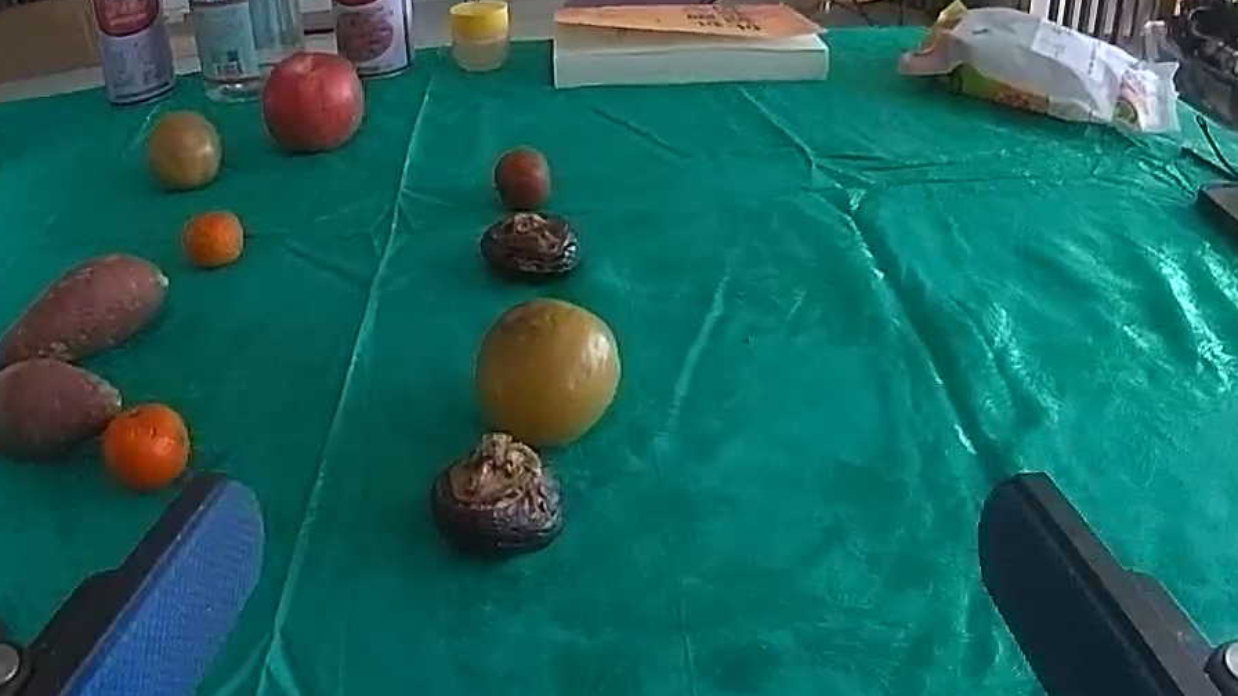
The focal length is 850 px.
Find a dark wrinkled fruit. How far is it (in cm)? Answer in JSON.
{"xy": [496, 495], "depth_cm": 24.3}
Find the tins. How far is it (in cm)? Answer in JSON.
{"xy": [369, 4], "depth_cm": 61.8}
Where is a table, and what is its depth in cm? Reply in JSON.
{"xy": [880, 253], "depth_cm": 40.1}
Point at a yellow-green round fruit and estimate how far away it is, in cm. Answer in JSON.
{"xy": [549, 370], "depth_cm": 27.4}
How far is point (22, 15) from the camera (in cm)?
239.7
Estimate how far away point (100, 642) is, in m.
0.066
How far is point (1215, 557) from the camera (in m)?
0.223
